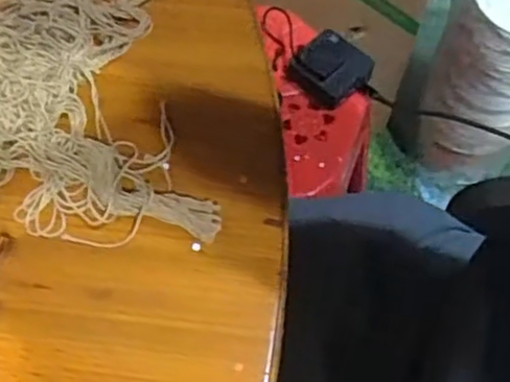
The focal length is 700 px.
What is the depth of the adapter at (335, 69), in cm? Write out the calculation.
Edge pixels: (304, 44), (363, 92)
Actual span ≈ 9.1 cm
Span in the image = √((363 - 304)² + (92 - 44)²) = 76 px
Depth = focal length × actual span / span in the image = 700 × 9.1 / 76 = 83.8 cm
